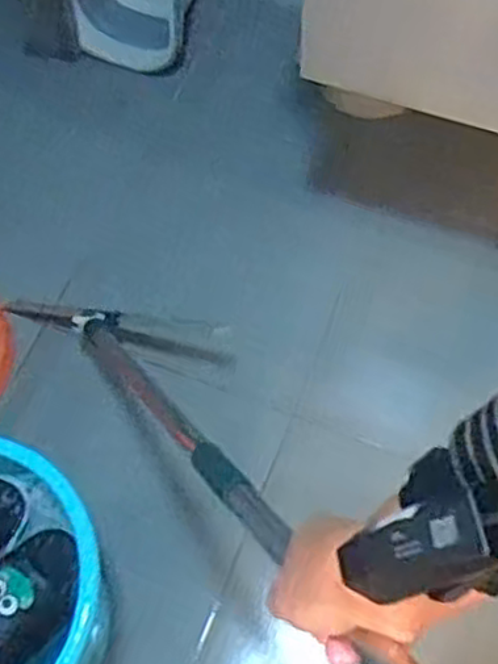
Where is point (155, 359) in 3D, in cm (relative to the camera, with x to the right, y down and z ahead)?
(-13.1, 3.8, 121.7)

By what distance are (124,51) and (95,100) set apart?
104mm

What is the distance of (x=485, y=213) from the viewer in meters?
1.377

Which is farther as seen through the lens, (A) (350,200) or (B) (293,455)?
(A) (350,200)

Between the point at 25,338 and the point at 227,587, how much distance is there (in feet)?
1.474

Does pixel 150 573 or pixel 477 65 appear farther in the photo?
pixel 150 573

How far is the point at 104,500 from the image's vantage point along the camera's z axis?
115.7 cm

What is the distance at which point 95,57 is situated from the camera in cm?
146.4

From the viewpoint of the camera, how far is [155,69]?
4.843 ft

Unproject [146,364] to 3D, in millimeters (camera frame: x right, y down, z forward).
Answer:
(-145, 45, 1223)

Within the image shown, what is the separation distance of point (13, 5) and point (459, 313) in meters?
0.899

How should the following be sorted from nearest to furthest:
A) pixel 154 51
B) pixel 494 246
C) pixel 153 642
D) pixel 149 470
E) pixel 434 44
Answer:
1. pixel 434 44
2. pixel 153 642
3. pixel 149 470
4. pixel 494 246
5. pixel 154 51

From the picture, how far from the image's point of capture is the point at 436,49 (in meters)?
0.856

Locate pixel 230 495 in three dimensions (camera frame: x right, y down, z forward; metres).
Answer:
(-0.013, 0.114, 0.615)

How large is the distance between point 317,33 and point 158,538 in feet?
2.186

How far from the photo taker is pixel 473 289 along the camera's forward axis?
53.50 inches

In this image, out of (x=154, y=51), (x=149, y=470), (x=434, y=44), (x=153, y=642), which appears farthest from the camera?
(x=154, y=51)

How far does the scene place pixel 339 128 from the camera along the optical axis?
1378 mm

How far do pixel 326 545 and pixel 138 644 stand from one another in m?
0.670

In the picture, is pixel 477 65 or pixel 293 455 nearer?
pixel 477 65

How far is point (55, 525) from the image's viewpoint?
93.9cm

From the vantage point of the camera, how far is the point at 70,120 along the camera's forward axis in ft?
4.968

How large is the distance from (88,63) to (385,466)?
860 millimetres
